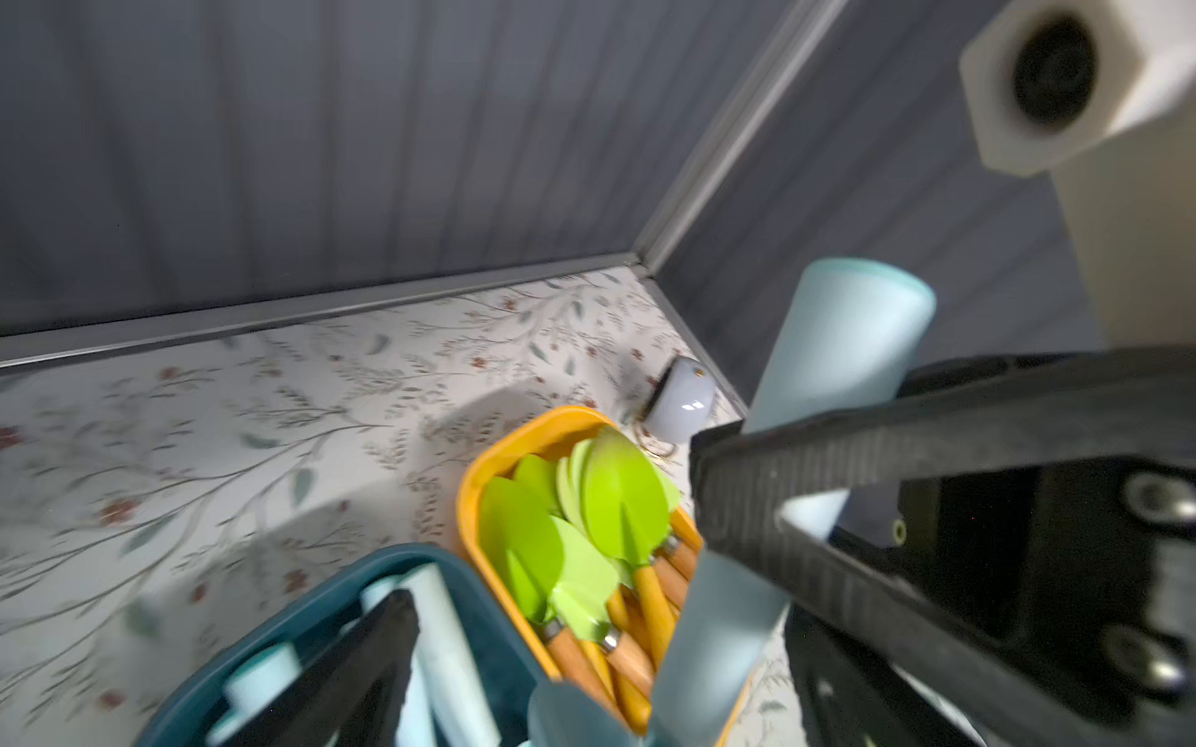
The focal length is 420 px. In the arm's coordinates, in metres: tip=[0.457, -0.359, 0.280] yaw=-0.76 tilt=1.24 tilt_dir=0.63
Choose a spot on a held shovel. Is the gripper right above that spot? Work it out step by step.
Held shovel: at (835, 349)
Where the gripper would land: (432, 701)
Error right in the image ~ 0.012 m
Error up in the image ~ 0.025 m
Image right, in the arm's axes = (cos(yaw), sin(yaw)) = (cos(-0.76), sin(-0.76)) = (0.725, -0.689)
Image up, in the arm's axes = (-sin(yaw), cos(yaw)) = (0.689, 0.725)
Move = error right * image right + error up * image up = 0.012 * (0.725, -0.689) + 0.025 * (0.689, 0.725) = (0.026, 0.010) m
New position = tip + move = (0.457, -0.359) + (0.026, 0.010) = (0.483, -0.349) m
Length of the move = sqrt(0.026**2 + 0.010**2) = 0.028 m
Lined up (within 0.02 m)? 0.028 >= 0.02, so no
